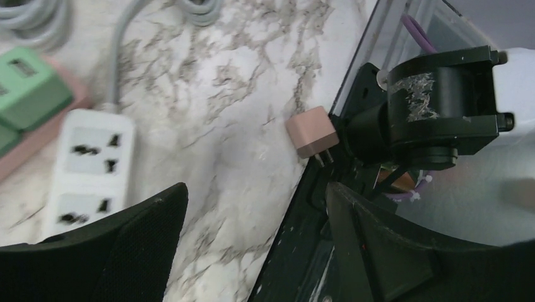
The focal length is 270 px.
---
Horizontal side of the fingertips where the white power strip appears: left
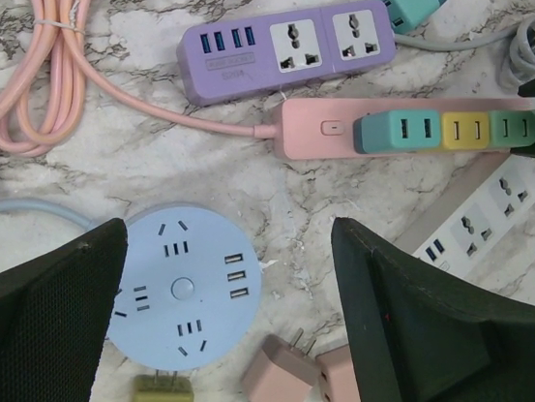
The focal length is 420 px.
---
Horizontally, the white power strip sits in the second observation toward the right.
